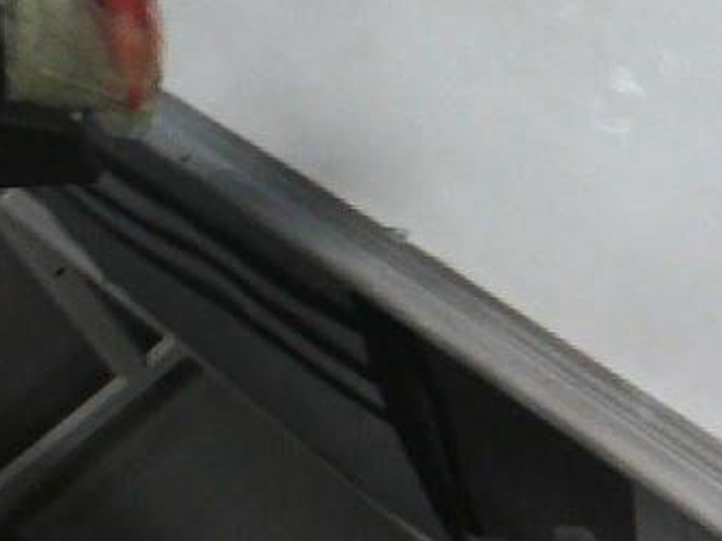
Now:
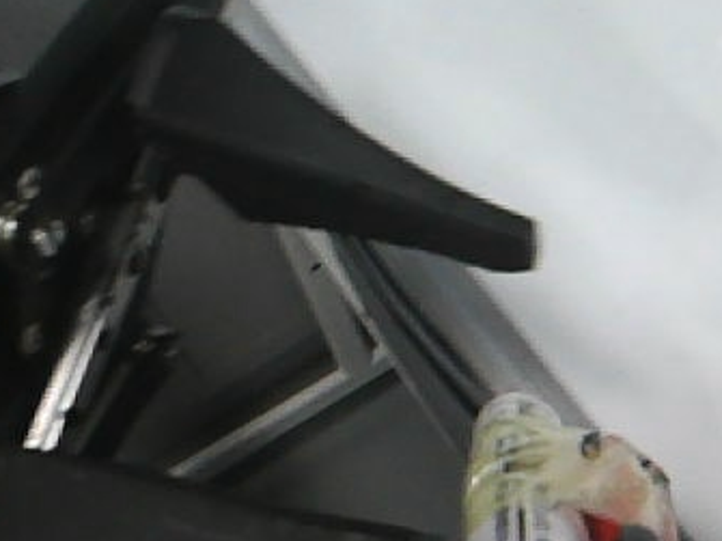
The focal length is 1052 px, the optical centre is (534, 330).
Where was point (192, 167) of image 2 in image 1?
moved
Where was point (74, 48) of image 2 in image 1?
moved
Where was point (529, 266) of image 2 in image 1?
moved
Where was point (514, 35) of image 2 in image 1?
out of view
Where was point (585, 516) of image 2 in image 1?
moved
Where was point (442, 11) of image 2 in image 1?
out of view
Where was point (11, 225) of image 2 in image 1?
out of view
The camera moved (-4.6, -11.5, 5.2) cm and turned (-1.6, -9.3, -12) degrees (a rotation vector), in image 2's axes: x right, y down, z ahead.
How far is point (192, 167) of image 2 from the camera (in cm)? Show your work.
Same point in image 1: it moved, so can't triangulate
Depth ≈ 19.9 cm
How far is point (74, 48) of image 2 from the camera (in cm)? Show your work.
Same point in image 1: it moved, so can't triangulate
Depth ≈ 18.2 cm
